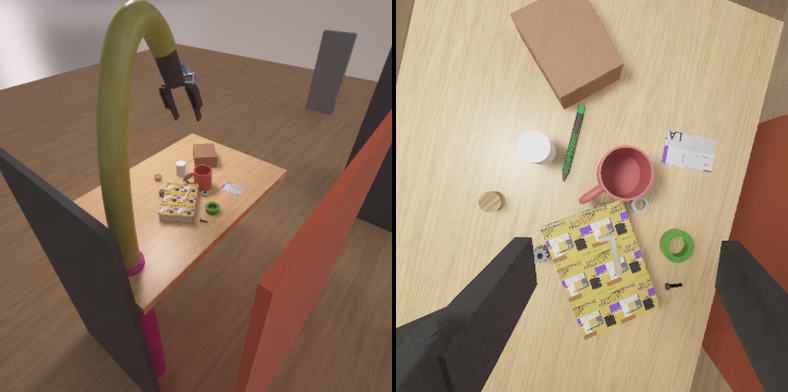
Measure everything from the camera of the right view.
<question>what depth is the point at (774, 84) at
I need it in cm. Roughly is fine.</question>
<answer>118 centimeters</answer>
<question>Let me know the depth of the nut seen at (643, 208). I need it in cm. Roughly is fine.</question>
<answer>39 centimeters</answer>
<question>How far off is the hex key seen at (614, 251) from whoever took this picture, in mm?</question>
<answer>365 millimeters</answer>
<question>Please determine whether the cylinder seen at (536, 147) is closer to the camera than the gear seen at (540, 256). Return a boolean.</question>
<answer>true</answer>
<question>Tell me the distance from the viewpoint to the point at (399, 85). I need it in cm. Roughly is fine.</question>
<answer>39 centimeters</answer>
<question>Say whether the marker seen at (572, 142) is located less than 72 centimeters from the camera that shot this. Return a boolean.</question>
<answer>true</answer>
